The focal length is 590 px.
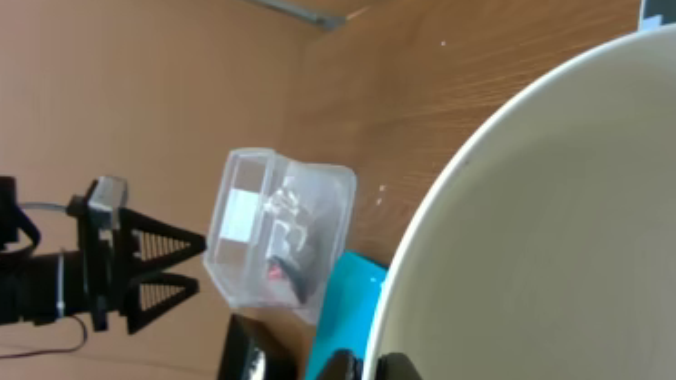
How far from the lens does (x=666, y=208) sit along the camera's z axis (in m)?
0.12

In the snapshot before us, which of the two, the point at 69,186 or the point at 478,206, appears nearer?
the point at 478,206

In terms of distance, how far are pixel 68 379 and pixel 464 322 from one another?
107.3cm

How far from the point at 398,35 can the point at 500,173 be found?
0.55 meters

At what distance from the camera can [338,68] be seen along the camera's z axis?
2.610 ft

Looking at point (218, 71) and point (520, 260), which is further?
point (218, 71)

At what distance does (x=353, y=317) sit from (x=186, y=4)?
2.262 feet

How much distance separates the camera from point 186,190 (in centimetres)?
105.4

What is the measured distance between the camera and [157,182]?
3.397ft

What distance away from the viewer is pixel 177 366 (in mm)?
1079

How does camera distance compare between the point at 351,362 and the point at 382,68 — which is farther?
the point at 382,68

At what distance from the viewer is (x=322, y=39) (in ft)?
2.98

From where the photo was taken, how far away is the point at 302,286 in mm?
697

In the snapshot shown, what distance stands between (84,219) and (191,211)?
528mm

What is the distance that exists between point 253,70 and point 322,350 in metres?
0.60

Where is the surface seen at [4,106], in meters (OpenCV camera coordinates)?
(-0.527, -0.133, 0.952)

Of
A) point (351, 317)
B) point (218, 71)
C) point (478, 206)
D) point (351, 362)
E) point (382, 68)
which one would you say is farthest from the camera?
point (218, 71)

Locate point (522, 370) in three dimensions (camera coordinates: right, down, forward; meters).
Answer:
(0.039, 0.038, 0.123)

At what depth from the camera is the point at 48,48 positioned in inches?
37.94

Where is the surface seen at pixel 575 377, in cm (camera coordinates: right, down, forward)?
(5.2, 4.1, 12.7)

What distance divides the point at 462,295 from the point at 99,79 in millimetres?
992

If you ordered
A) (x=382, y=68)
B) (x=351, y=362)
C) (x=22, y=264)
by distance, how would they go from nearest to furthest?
(x=351, y=362)
(x=22, y=264)
(x=382, y=68)

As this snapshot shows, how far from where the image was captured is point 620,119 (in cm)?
11.3
